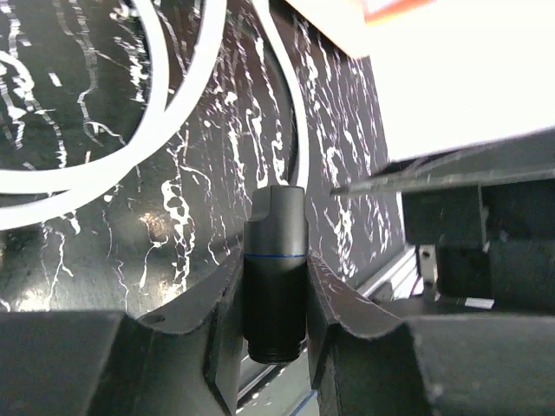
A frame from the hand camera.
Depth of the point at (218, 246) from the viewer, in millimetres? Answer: Around 355 millimetres.
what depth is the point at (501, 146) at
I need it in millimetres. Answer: It's 172 millimetres away.
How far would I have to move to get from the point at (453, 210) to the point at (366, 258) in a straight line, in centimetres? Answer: Best guess: 42.1 centimetres.
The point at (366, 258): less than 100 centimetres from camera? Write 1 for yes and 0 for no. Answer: 1
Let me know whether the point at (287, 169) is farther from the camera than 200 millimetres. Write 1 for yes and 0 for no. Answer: 1
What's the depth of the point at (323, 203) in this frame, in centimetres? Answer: Maybe 52.3 centimetres.
